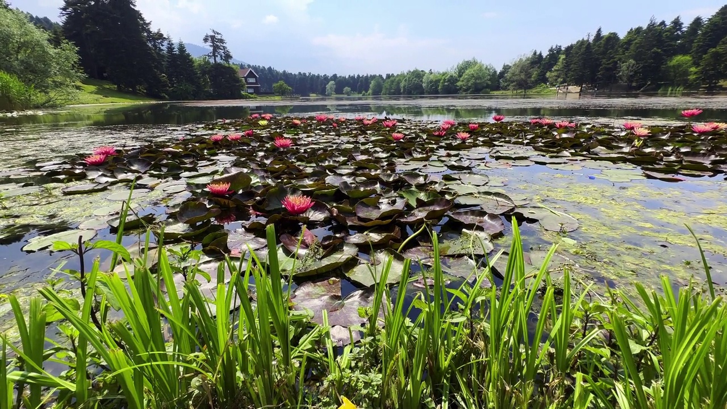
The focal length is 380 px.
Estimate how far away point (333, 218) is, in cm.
122.6
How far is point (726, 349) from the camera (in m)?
0.885
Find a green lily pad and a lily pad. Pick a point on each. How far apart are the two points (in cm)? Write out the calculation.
Green lily pad: pixel (314, 262), depth ≈ 108.9 cm
Lily pad: pixel (58, 237), depth ≈ 113.6 cm
Offset in the image plane ≈ 78.1 cm
Depth offset = 113.6 − 108.9 = 4.7 cm
Total distance = √(offset in the image plane² + depth offset²) = √(78.1² + 4.7²) = 78.2 cm
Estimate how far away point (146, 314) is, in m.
0.906
